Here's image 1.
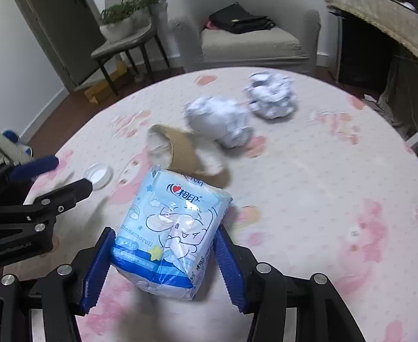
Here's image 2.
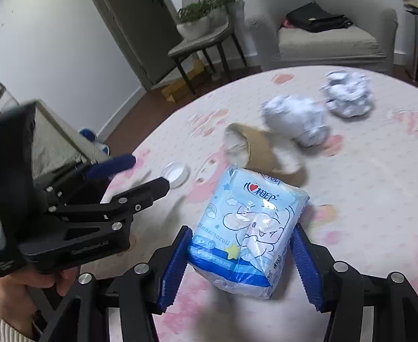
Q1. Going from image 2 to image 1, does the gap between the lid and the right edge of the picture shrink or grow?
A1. grow

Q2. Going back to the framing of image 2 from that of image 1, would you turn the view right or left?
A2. left

